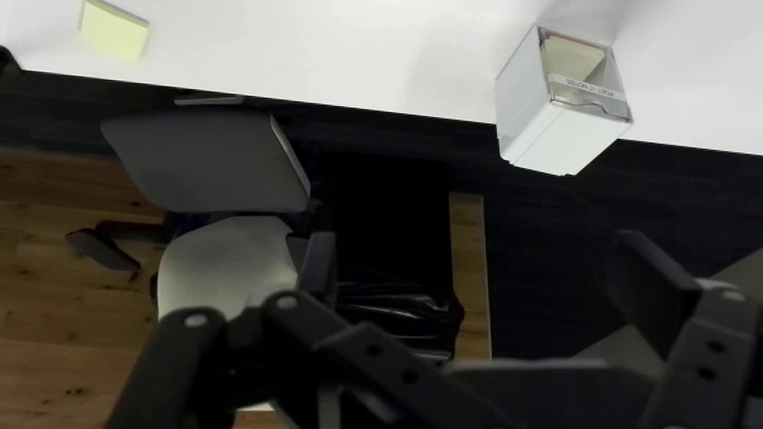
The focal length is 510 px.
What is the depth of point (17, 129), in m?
2.417
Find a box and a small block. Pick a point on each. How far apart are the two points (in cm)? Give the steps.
Box: pixel (561, 107), depth ~ 57.6 cm
Small block: pixel (113, 27), depth ~ 69.6 cm
Offset across the image ~ 58.2 cm
Depth offset = 69.6 - 57.6 = 12.0 cm
Straight-line distance = sqrt(offset across the image**2 + depth offset**2) = sqrt(58.2**2 + 12.0**2) = 59.4 cm
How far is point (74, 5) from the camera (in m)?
0.683
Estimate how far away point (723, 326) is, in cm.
10.1
